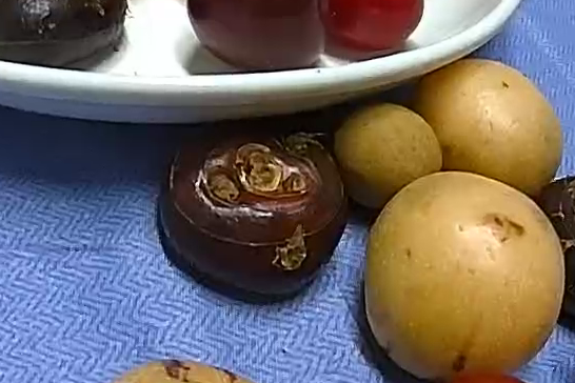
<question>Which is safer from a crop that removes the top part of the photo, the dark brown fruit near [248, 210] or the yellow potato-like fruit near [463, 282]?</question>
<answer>the yellow potato-like fruit</answer>
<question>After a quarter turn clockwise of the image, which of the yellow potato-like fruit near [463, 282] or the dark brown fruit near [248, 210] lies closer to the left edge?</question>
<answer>the yellow potato-like fruit</answer>
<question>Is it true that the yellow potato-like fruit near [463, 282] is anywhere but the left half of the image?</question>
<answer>yes</answer>
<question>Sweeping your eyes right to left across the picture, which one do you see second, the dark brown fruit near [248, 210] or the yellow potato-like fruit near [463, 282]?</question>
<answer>the dark brown fruit</answer>
